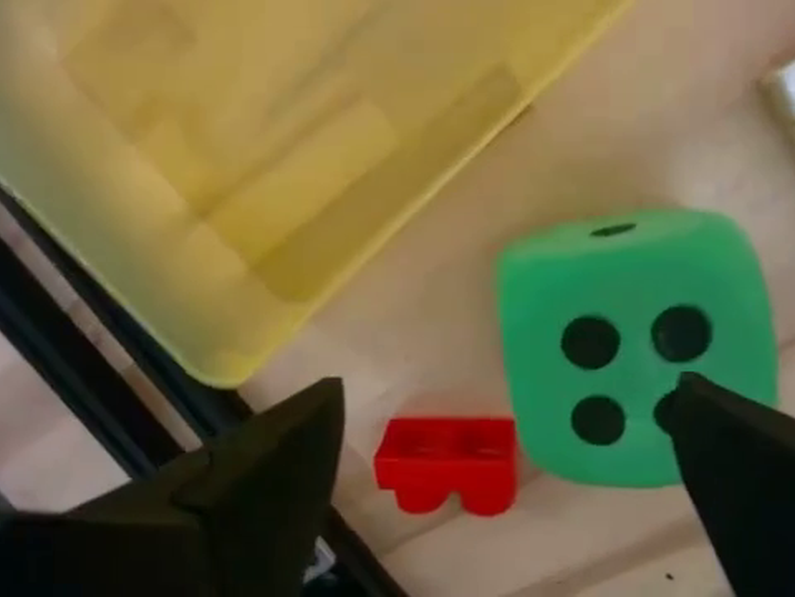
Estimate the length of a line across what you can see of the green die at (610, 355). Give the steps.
Actual size ≈ 7.6 cm
Edges: (507, 373), (773, 327)
Size in pixels = sqrt((773 - 507)^2 + (373 - 327)^2) = 270 px
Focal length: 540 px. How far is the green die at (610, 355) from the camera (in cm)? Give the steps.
Distance = focal length * actual size / size in pixels = 540 * 7.6 / 270 = 15.2 cm
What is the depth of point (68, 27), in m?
0.237
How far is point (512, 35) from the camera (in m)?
0.209
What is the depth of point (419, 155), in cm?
22.9
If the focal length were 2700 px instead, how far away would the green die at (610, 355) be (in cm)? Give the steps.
Distance = focal length * actual size / size in pixels = 2700 * 7.6 / 270 = 76.0 cm
